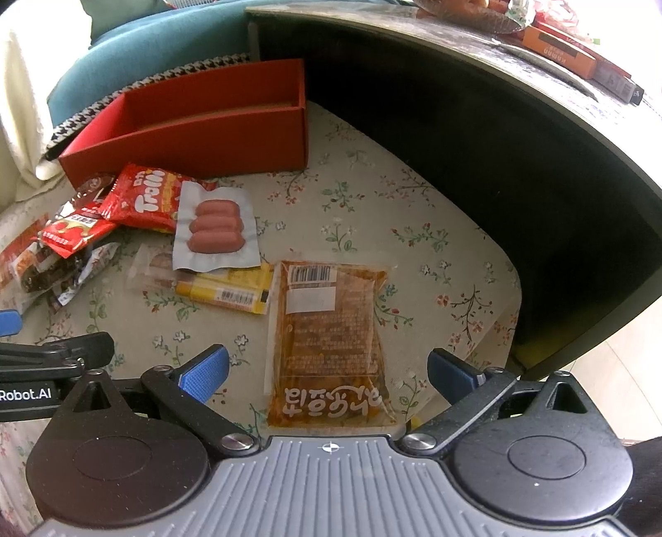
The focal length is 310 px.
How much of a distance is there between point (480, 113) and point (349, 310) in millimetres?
181

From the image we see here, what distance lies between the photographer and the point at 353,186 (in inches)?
10.98

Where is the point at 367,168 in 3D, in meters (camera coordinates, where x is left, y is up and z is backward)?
(-0.034, 0.114, -0.294)

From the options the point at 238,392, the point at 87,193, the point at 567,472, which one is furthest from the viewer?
the point at 87,193

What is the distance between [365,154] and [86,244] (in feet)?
0.905

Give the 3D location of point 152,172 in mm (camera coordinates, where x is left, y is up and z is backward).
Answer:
(167, 102, -238)

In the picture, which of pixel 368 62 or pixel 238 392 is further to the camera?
pixel 368 62

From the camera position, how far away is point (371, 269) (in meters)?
0.233

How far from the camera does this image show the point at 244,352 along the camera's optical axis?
0.644ft

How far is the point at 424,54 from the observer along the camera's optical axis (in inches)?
7.61

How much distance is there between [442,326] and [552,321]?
12.4 cm

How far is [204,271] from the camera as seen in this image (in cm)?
21.3

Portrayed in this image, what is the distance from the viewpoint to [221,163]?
0.871 ft

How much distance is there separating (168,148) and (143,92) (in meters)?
0.205

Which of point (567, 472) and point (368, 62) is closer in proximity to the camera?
point (567, 472)

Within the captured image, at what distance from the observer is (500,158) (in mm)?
204

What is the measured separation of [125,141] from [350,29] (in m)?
0.243

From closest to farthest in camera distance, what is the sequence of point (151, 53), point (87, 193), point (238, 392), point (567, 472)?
point (567, 472), point (238, 392), point (87, 193), point (151, 53)

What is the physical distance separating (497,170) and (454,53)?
100 millimetres

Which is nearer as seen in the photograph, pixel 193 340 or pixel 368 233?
pixel 193 340

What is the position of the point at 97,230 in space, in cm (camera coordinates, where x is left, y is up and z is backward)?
(18.3, 4.1, -18.8)

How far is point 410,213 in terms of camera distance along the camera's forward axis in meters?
0.266

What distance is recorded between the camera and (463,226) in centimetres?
26.3
